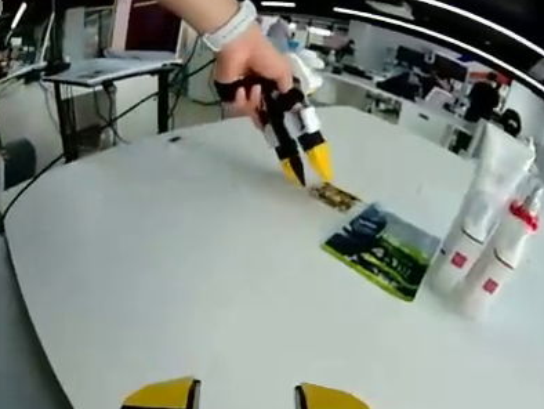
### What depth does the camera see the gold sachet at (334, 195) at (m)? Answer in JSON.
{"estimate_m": 0.414}

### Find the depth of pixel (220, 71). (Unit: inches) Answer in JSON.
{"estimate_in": 12.5}

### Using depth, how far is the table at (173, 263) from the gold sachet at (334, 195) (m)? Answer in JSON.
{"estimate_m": 0.251}

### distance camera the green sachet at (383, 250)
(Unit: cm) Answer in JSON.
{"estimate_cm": 31.6}

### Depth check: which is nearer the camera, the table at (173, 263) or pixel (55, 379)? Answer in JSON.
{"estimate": "pixel (55, 379)"}

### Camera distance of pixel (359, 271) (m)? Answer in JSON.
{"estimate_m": 0.284}

